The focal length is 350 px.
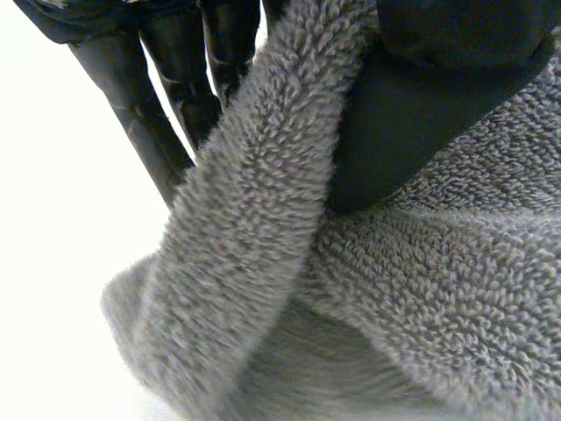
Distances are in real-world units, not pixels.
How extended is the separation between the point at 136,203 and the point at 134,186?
2.4 centimetres

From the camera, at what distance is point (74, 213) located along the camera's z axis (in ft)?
1.50

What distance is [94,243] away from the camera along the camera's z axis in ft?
1.54

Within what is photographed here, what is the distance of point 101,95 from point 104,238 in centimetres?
19.4

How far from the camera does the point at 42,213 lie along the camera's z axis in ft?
1.44

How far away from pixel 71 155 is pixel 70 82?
0.305 feet

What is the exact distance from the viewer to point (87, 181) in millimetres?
460

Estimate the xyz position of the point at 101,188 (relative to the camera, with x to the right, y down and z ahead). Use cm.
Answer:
(-24.7, -3.5, 47.0)

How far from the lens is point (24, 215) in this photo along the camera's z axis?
428 millimetres

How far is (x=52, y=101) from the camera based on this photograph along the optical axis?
0.43m

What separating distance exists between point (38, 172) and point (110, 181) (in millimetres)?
83

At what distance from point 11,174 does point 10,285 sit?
0.14 metres

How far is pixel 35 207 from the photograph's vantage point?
0.43 metres

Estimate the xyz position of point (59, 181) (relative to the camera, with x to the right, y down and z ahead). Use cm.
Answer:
(-28.9, -4.2, 44.4)

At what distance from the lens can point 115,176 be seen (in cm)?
47.7

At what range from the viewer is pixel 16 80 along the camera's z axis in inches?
16.22

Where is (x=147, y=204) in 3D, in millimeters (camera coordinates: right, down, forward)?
(-196, -13, 502)

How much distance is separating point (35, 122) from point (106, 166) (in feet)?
0.31
